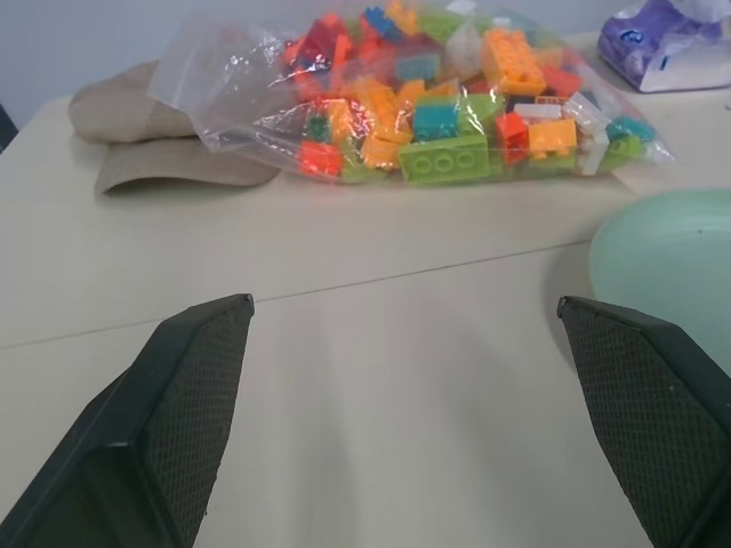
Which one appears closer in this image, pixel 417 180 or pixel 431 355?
pixel 431 355

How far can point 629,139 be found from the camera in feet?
0.978

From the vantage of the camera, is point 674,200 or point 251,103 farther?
point 251,103

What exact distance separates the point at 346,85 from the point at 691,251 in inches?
10.29

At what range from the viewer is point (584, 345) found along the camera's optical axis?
0.304 ft

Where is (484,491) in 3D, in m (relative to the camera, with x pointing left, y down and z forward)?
(-0.047, 0.084, 0.175)

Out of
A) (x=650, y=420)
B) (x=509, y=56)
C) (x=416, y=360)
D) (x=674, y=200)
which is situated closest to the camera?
(x=650, y=420)

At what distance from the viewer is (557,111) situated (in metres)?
0.303

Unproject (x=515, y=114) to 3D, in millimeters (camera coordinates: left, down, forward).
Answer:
(-103, -112, 308)

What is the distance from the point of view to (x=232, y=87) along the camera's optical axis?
35.6 cm

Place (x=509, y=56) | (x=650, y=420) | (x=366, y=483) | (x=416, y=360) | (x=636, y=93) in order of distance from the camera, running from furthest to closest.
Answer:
1. (x=636, y=93)
2. (x=509, y=56)
3. (x=416, y=360)
4. (x=366, y=483)
5. (x=650, y=420)

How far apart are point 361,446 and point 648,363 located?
0.146 m

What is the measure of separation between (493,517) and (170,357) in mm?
148

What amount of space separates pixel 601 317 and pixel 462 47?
336 mm

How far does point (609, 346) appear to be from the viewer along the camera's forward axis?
82 millimetres

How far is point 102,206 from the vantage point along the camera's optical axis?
357 millimetres

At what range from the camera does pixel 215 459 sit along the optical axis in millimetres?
77

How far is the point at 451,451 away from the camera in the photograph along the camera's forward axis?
0.190 m

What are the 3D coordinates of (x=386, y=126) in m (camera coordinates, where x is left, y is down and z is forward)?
(-0.015, -0.110, 0.328)

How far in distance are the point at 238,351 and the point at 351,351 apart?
146 millimetres

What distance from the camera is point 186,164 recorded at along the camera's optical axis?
0.353 meters

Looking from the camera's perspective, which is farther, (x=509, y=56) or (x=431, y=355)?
(x=509, y=56)

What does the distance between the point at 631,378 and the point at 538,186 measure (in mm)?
276
